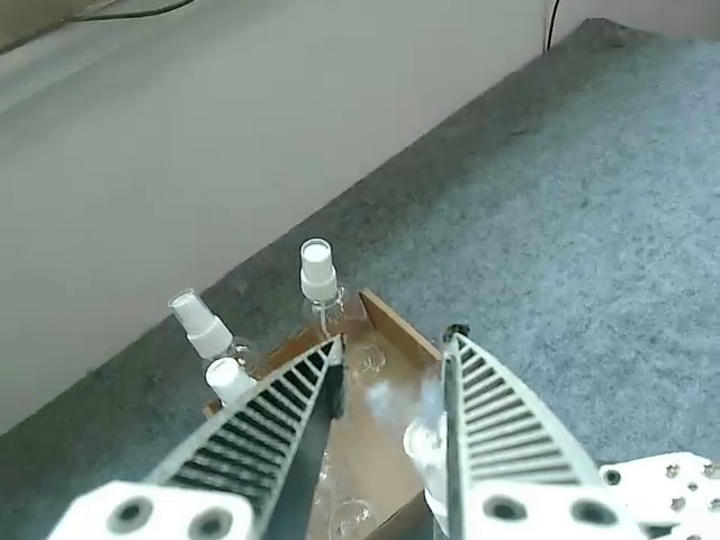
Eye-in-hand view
Operator: What's nearer the camera in this picture, the spot at pixel x=693, y=56 or the spot at pixel x=178, y=138?
Robot: the spot at pixel x=178, y=138
Operator: Straight-line distance, the spot at pixel x=178, y=138 to the spot at pixel x=516, y=423? (Unit: millimetres)
Robot: roughly 411 mm
Operator: Which lies at the greater depth: the spot at pixel x=217, y=99 or the spot at pixel x=285, y=483?
Robot: the spot at pixel x=217, y=99
Operator: Seen from the camera, which is farther off, the spot at pixel x=6, y=341 or the spot at pixel x=516, y=423?
Robot: the spot at pixel x=6, y=341
